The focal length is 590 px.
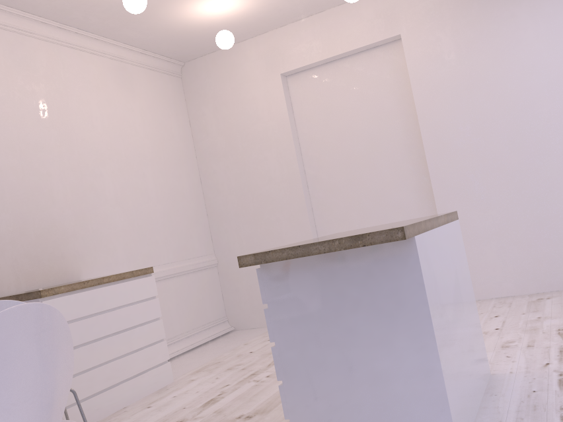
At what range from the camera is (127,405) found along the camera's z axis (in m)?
3.74

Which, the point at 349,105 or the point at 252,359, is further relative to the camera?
the point at 349,105

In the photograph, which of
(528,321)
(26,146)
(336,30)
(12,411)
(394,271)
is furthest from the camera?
(336,30)

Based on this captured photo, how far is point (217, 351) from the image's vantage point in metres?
5.24

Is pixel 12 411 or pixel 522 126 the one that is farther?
pixel 522 126

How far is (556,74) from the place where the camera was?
4.85 metres

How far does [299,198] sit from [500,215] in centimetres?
188

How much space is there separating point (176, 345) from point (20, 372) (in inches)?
158

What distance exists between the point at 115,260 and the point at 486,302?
10.4 feet

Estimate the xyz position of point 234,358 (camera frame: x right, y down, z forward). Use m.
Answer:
(-0.38, 1.17, 4.64)

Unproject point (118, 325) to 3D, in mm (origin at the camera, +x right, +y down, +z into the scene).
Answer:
(-1065, 747, 3799)

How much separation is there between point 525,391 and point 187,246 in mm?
3847

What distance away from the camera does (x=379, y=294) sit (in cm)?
215

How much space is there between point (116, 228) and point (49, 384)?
352 centimetres

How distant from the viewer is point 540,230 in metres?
4.95

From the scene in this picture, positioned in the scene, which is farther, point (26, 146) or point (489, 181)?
point (489, 181)

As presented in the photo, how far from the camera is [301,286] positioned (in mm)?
2283

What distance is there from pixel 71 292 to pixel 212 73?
11.1 feet

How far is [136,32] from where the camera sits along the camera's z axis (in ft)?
17.2

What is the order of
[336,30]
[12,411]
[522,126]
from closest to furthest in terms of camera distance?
[12,411]
[522,126]
[336,30]

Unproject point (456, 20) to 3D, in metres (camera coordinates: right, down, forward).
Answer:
(1.52, -1.66, 5.16)

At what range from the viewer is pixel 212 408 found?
331 centimetres

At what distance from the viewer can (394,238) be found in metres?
1.99
